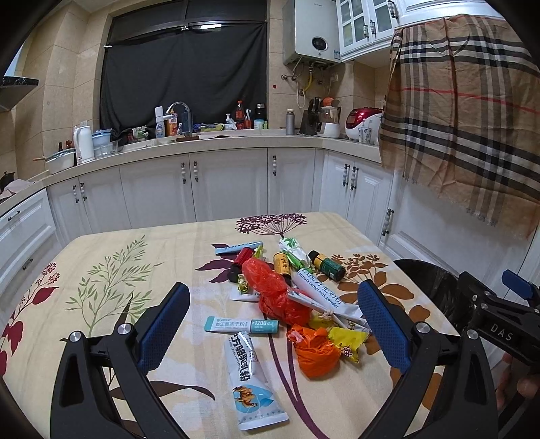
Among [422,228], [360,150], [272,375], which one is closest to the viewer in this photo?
[272,375]

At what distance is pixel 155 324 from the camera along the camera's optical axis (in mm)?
69

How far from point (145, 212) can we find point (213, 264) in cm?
97.8

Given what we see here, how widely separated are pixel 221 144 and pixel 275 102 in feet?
2.623

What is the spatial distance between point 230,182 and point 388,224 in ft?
2.752

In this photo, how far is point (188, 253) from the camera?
1.193 feet

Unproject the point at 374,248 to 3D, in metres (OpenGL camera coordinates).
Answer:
(0.200, -0.044, -0.374)

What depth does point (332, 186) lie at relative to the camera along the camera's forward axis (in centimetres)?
115.4

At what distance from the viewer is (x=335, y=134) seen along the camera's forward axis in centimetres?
128.5

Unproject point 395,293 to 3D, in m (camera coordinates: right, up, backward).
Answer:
(0.185, -0.102, -0.263)

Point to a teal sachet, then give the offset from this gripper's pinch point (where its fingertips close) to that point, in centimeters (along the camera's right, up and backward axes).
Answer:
[242,325], offset (-3.5, -7.8, -8.7)

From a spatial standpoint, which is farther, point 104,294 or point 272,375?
point 104,294

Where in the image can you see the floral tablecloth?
[100, 303]

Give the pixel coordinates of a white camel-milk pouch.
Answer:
[249, 385]

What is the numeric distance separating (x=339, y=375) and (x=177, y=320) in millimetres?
175

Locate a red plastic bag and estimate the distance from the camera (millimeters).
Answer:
(270, 286), 227 millimeters

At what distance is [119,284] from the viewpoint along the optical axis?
0.876 ft

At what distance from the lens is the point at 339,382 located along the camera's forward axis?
15.7cm

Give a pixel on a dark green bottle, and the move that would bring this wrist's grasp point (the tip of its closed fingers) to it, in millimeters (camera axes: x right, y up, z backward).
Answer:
(327,265), offset (84, -24, -175)

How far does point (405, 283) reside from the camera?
281 mm

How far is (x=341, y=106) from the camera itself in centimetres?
137.8

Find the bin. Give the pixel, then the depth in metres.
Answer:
(429, 286), 0.420 metres

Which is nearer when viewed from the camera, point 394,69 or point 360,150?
point 394,69
